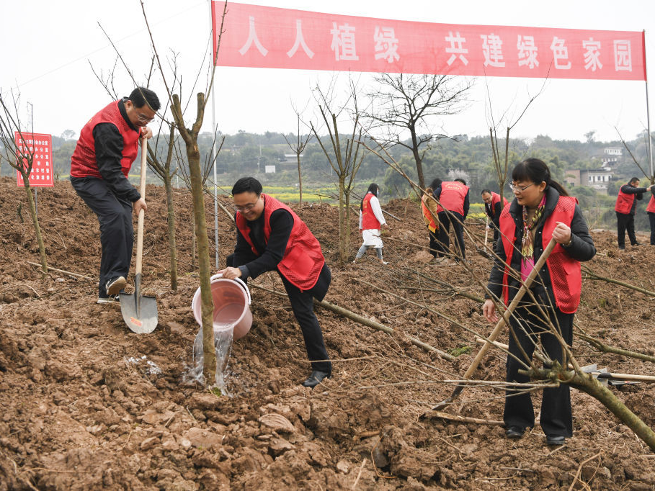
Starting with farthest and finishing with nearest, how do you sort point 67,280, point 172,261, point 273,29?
point 273,29
point 67,280
point 172,261

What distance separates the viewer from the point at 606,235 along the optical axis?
12.9 m

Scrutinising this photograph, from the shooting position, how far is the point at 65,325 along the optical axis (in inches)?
135

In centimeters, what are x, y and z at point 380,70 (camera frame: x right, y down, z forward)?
(83, -276, 834)

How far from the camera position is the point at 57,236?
23.4 ft

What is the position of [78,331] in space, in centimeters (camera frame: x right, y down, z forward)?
(-160, 56, 339)

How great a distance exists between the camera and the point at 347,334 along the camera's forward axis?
4326 mm

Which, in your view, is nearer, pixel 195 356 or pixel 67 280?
pixel 195 356

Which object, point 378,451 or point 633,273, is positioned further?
point 633,273

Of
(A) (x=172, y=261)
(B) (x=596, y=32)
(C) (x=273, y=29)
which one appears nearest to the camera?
(A) (x=172, y=261)

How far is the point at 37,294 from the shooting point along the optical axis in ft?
14.4

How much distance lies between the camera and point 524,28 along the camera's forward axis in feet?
29.7

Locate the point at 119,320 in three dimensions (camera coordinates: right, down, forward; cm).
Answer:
(-143, 51, 361)

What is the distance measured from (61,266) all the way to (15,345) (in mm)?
3564

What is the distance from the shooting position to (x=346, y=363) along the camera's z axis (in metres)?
3.88

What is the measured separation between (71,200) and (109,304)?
19.6 ft

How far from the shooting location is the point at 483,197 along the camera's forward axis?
7.75 meters

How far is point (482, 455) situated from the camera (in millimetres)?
2829

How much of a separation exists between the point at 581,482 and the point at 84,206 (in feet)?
27.8

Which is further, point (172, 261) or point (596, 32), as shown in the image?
point (596, 32)

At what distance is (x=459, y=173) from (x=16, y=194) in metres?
13.6

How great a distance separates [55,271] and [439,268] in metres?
5.03

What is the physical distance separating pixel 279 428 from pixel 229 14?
591cm
